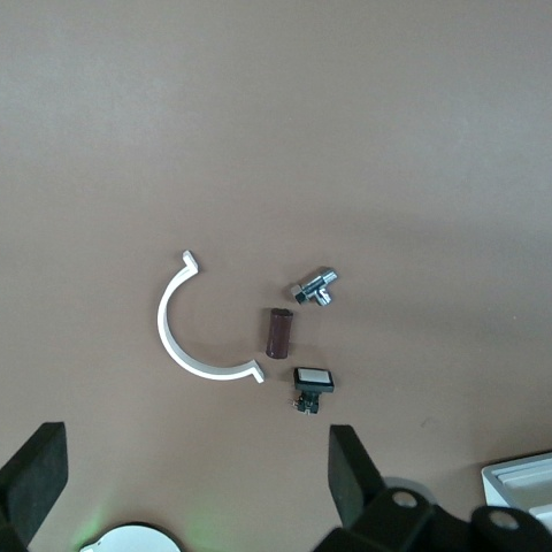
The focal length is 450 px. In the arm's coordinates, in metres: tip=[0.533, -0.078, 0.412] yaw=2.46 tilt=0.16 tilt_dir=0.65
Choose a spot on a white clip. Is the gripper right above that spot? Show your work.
White clip: at (177, 352)
Spot straight below the gripper: (229, 251)
Offset right in the image ≈ -0.072 m
Offset up in the image ≈ -0.135 m
Image right, in the arm's axes = (cos(yaw), sin(yaw)) = (cos(2.46), sin(2.46)) = (-0.777, 0.630)
Image up, in the arm's axes = (-sin(yaw), cos(yaw)) = (-0.630, -0.777)
Move = offset right × image right + offset up × image up = -0.072 × (-0.777, 0.630) + (-0.135) × (-0.630, -0.777) = (0.141, 0.060) m
Goal = tip + move = (0.533, -0.078) + (0.141, 0.060) = (0.674, -0.018) m
Distance to move = √(0.141² + 0.060²) = 0.153 m
Lined up (within 0.02 m)? 0.153 ≥ 0.02, so no
